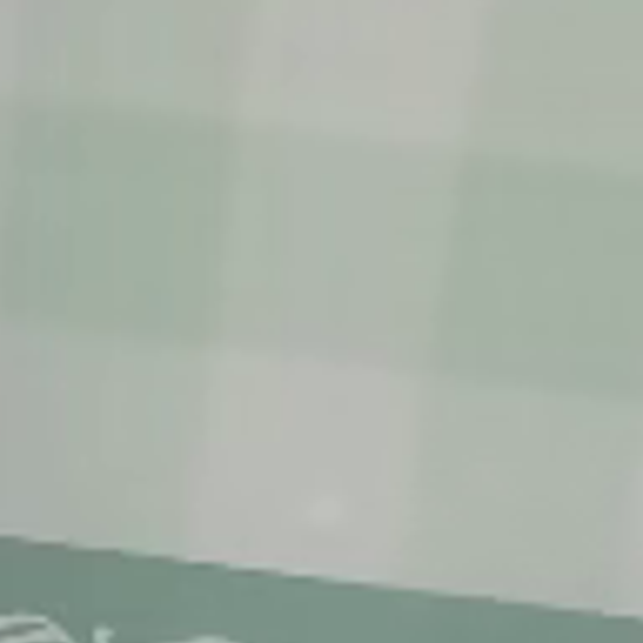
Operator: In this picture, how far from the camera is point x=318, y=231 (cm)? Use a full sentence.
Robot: In camera coordinates, point x=318, y=231 has a depth of 27.7 centimeters.
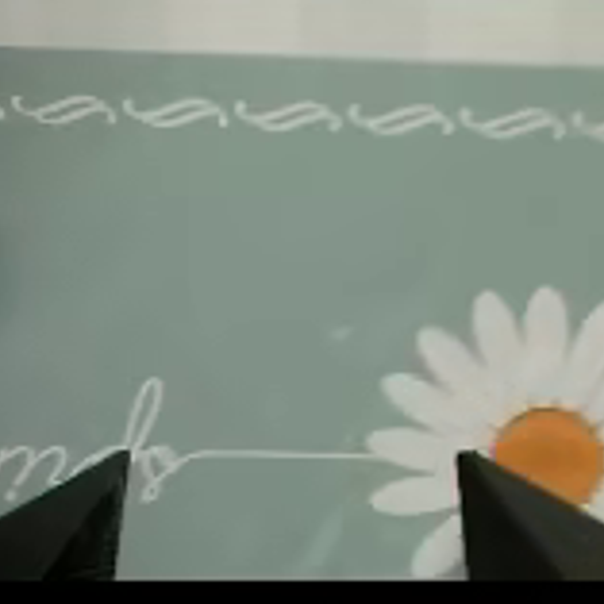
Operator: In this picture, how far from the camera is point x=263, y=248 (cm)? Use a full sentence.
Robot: In camera coordinates, point x=263, y=248 has a depth of 29.0 centimeters.
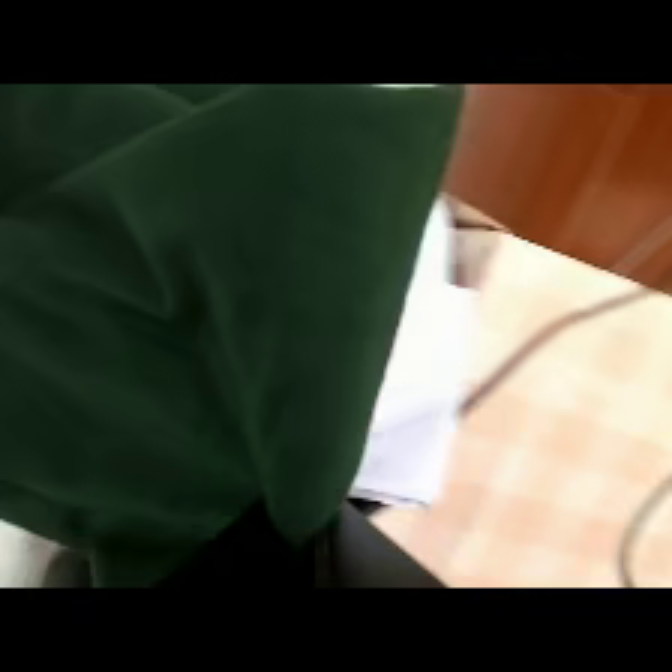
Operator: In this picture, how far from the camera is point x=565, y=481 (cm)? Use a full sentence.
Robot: In camera coordinates, point x=565, y=481 has a depth of 48.2 centimeters.
